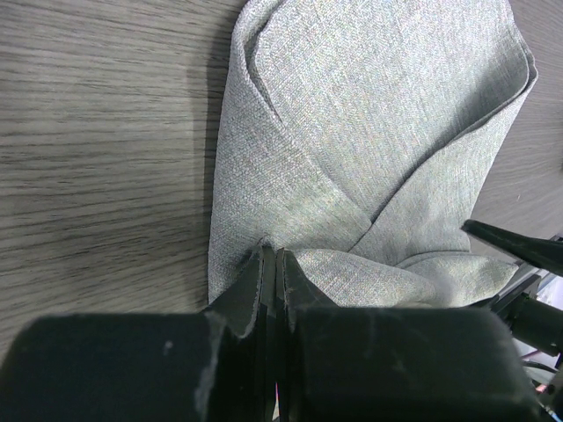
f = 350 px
- what depth is pixel [383, 181] at
a) 0.29 meters
b) 0.20 meters
- b) 0.20 meters
- From where this photo was taken, how far away is pixel [515, 321]?
a) 0.22 meters
b) 0.05 meters
c) 0.10 meters
d) 0.46 meters
- d) 0.46 meters
- what is distance between pixel [377, 98] and pixel [515, 321]
a) 0.81 meters
b) 1.50 meters
c) 0.44 meters
d) 2.76 meters
- c) 0.44 meters
- Given 0.058 meters, is pixel [116, 381] nearer the camera than that?
a) No
b) Yes
- b) Yes
- Please report the distance between the lens and pixel [512, 40].
a) 0.24 meters
b) 0.11 meters
- a) 0.24 meters
- Checking: how far is pixel [507, 39] from my camera right now?
a) 0.14 meters
b) 0.24 meters
- b) 0.24 meters
